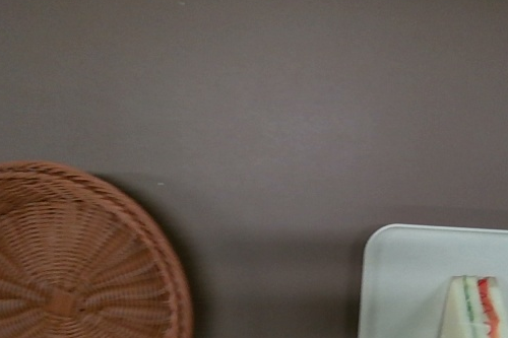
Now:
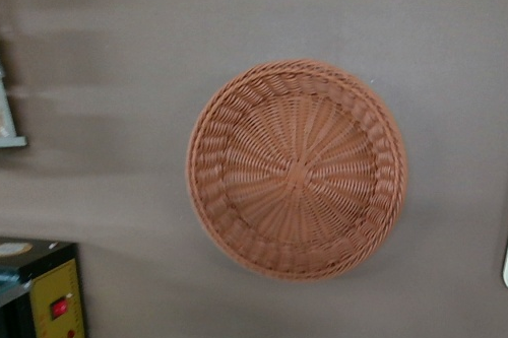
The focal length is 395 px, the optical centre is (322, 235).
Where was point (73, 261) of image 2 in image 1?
out of view
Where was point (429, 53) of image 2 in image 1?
[229, 150]
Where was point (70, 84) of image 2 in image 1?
out of view
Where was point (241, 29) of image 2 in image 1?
out of view
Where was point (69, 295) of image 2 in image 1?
out of view
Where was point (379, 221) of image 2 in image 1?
out of view
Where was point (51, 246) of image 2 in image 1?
out of view
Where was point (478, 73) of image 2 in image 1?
[293, 174]
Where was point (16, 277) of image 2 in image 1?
out of view
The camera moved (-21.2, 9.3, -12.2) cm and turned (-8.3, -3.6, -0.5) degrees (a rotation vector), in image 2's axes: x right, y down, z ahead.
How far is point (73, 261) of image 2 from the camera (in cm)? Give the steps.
In image 1: out of view, so can't triangulate
Estimated depth ≈ 61.0 cm
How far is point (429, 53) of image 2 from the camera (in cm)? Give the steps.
In image 1: (229, 150)
Lens distortion: small
Without the rotation = (229, 150) rotated by (8.3, 3.6, 0.5) degrees = (252, 89)
Disparity in x = 252 − 429 = -177 px
Pixels from centre = 252 − 322 = -70 px
Depth = (focal length × move right − pixels from centre × move ahead) / disparity = (395 × (-21.2) − (-70) × (-12.2)) / (-177) = (-8374 − 854) / (-177) = -9228 / (-177) = 52.1 cm
